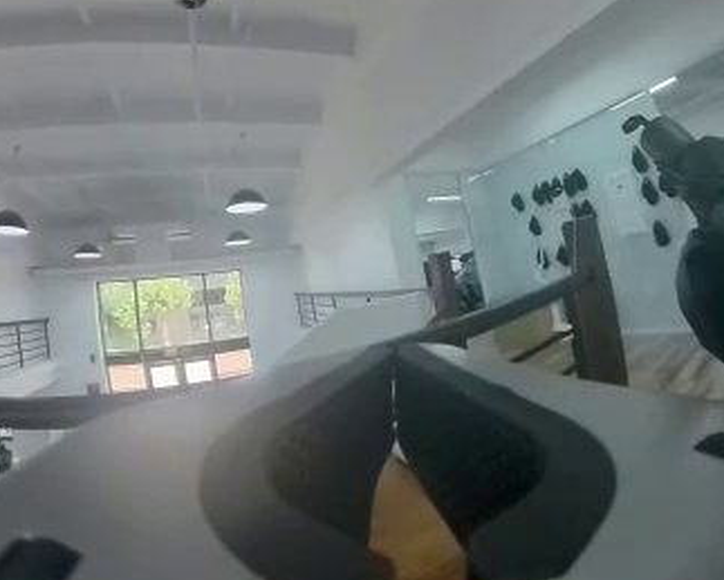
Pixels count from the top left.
Along the viewing direction, how far away is pixel <382, 41> in m? 2.49
Nearer to camera: pixel <99, 180>, or pixel <427, 314>? pixel <427, 314>
Please tell me the depth of pixel <489, 88> as seen from the camera. In m, please. 1.62
I want to know how far pixel <606, 128> is from the camera. In m, please. 2.56
Give the 3D distance separating pixel <99, 180> and pixel <427, 314>. In m, please. 5.69
From the camera, how far is pixel <319, 72> in m? 3.43
